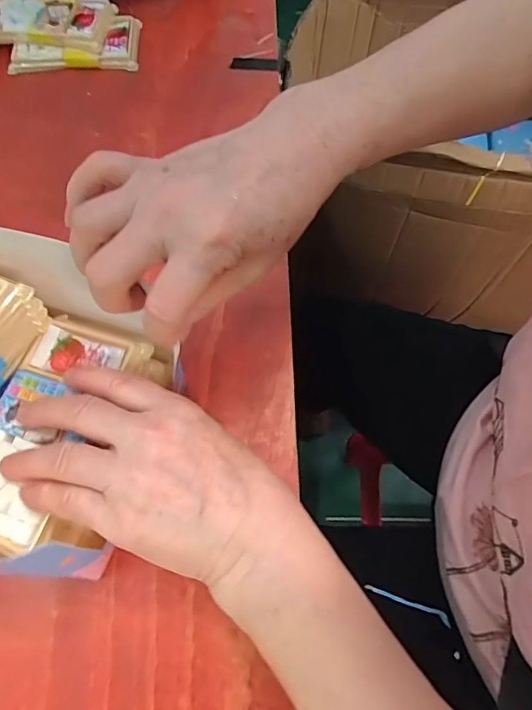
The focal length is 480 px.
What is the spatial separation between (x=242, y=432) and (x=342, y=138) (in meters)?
0.22

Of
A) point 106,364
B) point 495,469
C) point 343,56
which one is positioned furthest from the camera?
point 343,56

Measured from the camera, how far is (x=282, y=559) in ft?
0.81

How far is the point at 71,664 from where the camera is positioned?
0.32 m

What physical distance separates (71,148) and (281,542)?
413 millimetres

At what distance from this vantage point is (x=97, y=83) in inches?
19.06

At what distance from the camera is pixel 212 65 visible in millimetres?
500

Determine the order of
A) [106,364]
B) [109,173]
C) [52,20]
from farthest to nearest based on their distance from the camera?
1. [52,20]
2. [106,364]
3. [109,173]

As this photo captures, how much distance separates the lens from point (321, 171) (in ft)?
0.78

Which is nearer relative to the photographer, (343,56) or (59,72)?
(59,72)

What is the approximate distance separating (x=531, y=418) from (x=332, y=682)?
189 mm

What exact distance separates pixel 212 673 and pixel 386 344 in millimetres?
399

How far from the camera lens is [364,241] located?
627 millimetres

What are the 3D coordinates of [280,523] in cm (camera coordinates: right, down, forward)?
(0.7, 8.4, 25.7)

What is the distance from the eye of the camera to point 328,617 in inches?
9.63

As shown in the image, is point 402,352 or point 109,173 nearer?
point 109,173

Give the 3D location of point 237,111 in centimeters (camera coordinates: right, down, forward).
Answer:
(-3.0, -25.6, 48.4)

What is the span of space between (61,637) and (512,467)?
0.31m

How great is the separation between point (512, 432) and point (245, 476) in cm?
18.8

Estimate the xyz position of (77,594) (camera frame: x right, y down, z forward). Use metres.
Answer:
(-0.125, 0.156, 0.335)

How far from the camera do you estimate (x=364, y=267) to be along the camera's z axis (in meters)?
0.68

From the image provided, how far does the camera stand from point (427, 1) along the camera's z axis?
2.201ft
